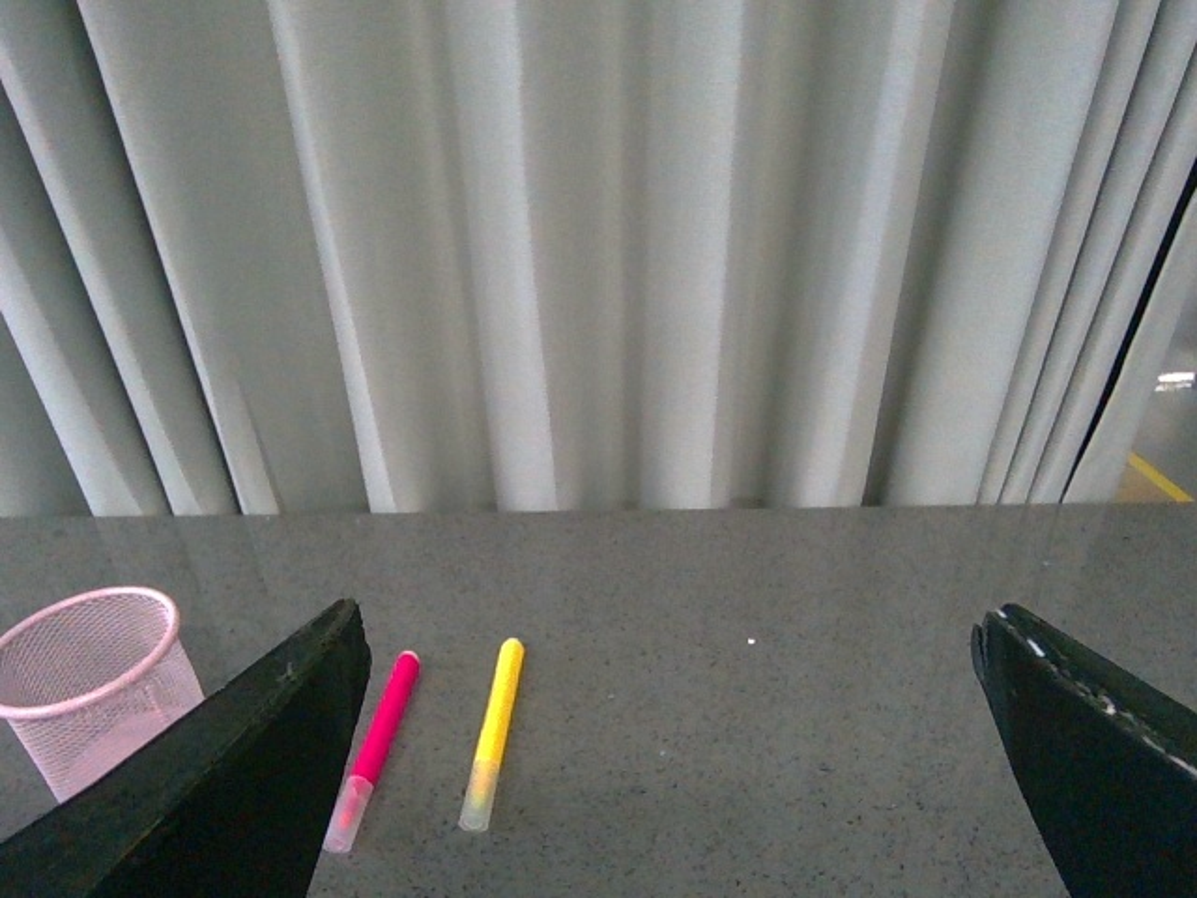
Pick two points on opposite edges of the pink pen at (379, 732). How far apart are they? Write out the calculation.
Physical size ~ 13.1 cm
Edges: (333, 852), (412, 651)
Size in the image = sqrt((412 - 333)**2 + (852 - 651)**2) = 216 px
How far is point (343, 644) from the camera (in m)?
0.091
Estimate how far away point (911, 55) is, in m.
0.464
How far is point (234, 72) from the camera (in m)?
0.517
